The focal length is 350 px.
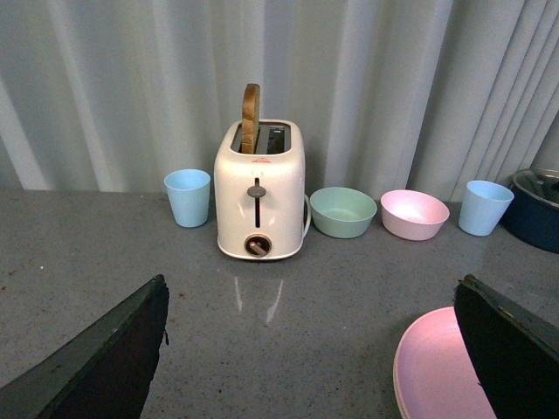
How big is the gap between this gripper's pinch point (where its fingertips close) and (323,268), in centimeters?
44.6

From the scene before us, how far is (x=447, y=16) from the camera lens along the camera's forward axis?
0.533m

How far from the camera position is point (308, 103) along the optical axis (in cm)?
66.1

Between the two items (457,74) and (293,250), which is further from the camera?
(457,74)

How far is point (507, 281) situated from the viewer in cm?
52.7

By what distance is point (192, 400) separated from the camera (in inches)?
13.87

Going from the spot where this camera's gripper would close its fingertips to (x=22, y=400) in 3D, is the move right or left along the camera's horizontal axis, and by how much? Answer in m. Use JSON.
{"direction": "left", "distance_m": 0.051}

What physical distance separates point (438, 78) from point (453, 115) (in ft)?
0.232

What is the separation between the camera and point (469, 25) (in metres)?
0.555

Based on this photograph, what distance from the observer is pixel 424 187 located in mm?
725

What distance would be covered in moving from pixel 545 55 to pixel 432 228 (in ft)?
1.088

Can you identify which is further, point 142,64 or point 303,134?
point 303,134

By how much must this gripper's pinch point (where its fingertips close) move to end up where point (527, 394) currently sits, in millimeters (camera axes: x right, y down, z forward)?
(45, 17, -27)

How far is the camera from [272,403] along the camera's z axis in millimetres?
352

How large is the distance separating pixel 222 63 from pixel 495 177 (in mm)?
582

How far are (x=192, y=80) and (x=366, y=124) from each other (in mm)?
333

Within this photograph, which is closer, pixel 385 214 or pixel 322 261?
pixel 322 261

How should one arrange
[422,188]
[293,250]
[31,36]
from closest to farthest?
[293,250], [31,36], [422,188]

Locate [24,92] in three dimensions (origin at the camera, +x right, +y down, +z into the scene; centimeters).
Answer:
(-46.1, -22.2, 62.4)

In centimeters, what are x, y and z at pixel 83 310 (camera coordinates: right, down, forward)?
(-25.5, 12.5, 45.1)

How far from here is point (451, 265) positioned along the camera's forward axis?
0.555m

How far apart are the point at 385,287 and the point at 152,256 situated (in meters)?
0.361

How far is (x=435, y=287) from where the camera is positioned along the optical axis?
0.510 metres

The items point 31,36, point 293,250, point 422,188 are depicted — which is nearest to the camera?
point 293,250

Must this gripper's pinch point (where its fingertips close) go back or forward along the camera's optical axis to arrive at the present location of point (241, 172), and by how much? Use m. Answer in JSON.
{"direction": "forward", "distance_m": 0.355}

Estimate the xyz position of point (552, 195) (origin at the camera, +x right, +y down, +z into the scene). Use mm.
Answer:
(514, -36, 649)

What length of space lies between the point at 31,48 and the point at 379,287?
2.304 feet
